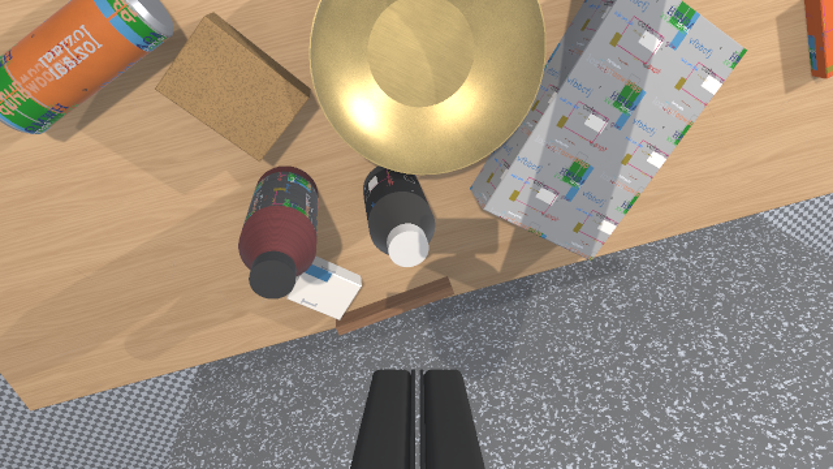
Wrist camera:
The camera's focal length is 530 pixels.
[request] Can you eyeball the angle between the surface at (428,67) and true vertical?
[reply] 90°.
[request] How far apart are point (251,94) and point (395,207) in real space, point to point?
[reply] 5.5 inches.
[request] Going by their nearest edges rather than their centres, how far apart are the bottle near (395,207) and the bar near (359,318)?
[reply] 3.4 inches.
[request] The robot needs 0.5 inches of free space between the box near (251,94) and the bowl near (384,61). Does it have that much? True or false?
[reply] False.
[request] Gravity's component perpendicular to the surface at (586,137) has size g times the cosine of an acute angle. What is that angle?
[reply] 0°.
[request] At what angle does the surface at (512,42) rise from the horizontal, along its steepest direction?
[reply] 39°.
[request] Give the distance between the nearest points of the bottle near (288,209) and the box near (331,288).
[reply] 1.3 inches.
